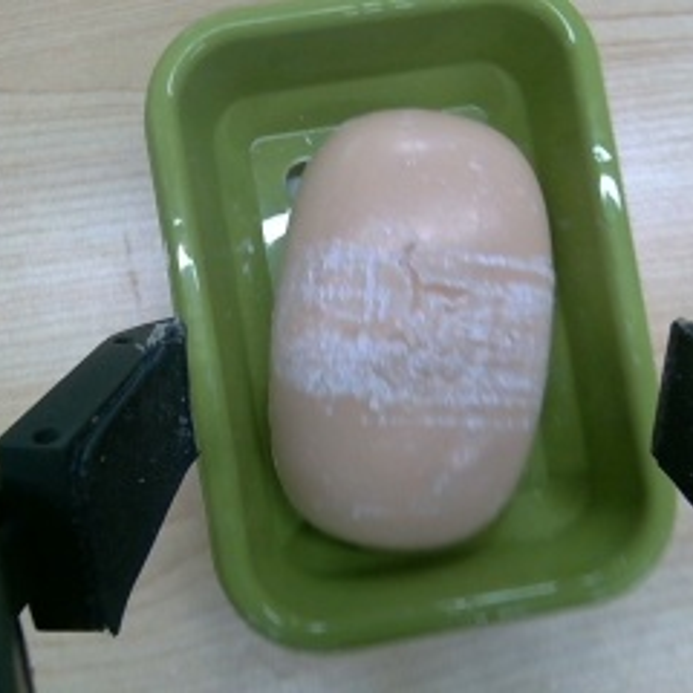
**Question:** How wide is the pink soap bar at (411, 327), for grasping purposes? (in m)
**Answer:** 0.056

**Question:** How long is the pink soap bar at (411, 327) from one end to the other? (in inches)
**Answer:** 3.5

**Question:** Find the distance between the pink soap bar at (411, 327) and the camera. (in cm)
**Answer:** 12.2

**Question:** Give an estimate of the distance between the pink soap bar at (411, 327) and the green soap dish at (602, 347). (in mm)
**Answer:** 43

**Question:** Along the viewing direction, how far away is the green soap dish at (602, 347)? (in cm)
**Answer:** 13.3

